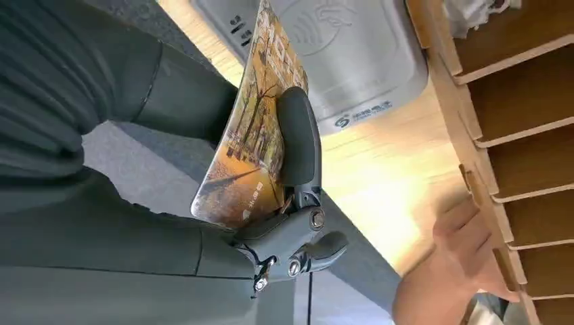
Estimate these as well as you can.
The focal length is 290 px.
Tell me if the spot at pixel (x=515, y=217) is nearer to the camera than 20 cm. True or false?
true
